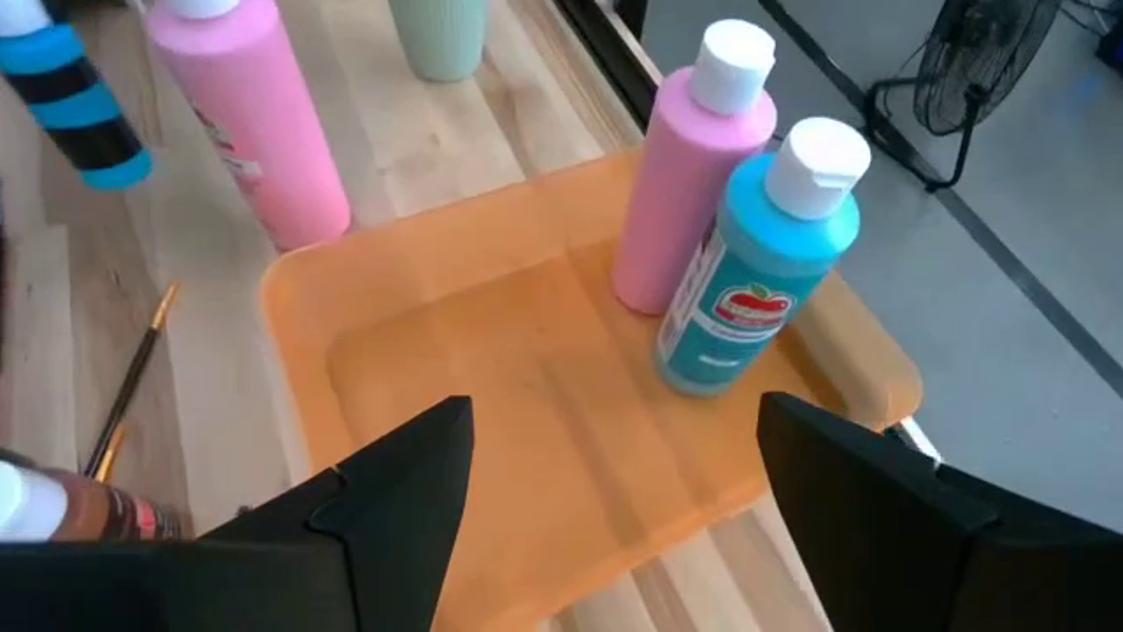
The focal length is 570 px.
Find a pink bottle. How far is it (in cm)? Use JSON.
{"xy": [220, 37], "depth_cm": 21.9}
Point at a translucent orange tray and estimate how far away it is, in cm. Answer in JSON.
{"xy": [453, 301], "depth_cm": 32.7}
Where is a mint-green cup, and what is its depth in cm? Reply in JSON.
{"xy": [443, 25], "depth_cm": 37.3}
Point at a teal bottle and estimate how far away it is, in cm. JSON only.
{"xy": [781, 236], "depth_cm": 19.5}
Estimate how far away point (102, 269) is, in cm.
31.6
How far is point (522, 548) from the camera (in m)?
0.267
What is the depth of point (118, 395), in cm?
28.3
